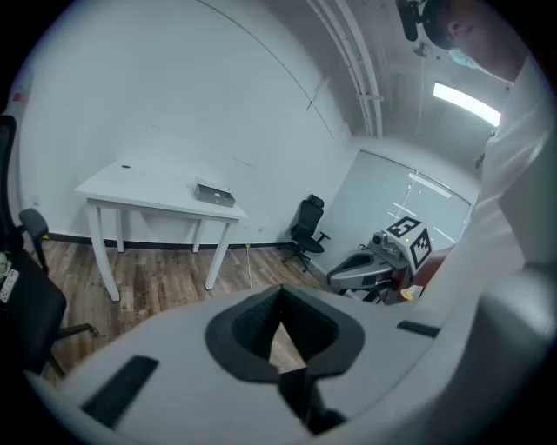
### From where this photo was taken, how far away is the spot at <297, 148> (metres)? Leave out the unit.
1.394

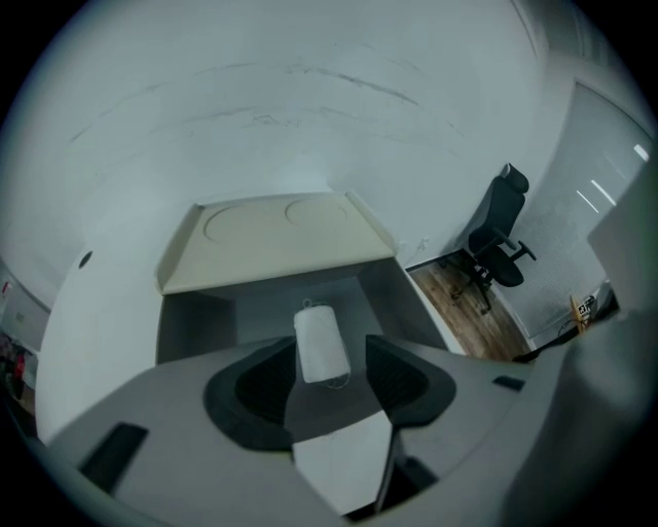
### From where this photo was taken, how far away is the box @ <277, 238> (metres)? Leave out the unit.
0.143

